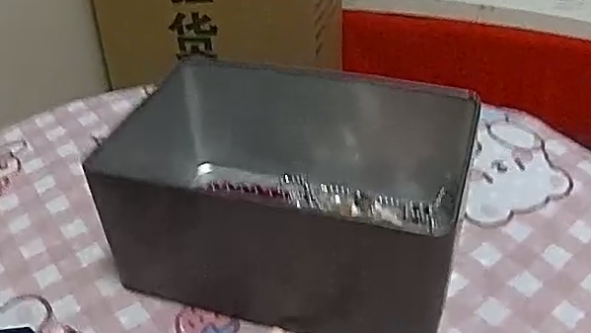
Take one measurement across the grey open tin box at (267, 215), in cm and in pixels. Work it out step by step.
True size ≈ 11.7 cm
Endpoints: (248, 322), (295, 68)
Size in the image = √((295 − 248)² + (322 − 68)²) = 258 px
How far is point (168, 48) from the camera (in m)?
1.17
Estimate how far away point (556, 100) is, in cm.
132.3
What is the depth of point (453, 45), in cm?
132.4
